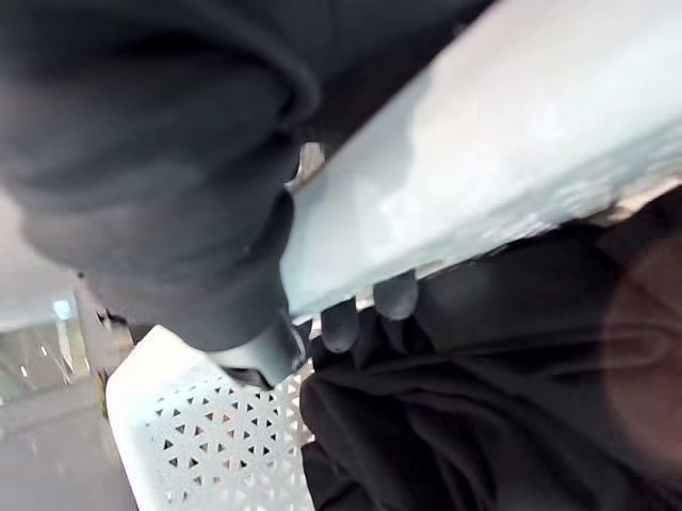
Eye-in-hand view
Estimate the camera's range to the surface at column 277, row 339.
Answer: 8 centimeters
Give the 3D distance separating the surface at column 638, row 429 and the surface at column 565, row 381.
Answer: 3 centimeters
does the camera sit more than 9 centimeters from the surface at column 463, row 218
True or false?
Answer: False
I want to know how far the surface at column 277, row 339 is from the surface at column 463, row 218.
Answer: 5 centimeters
Need depth of the surface at column 565, row 381 from the camera.
Answer: 14 centimeters
Need depth of the surface at column 638, row 429 from the camera.
Answer: 12 centimeters
